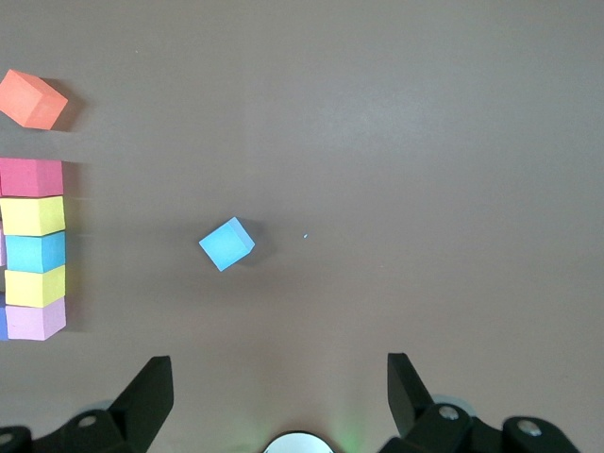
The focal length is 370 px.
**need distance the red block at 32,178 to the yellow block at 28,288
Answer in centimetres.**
18.3

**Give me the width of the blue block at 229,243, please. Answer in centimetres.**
7.0

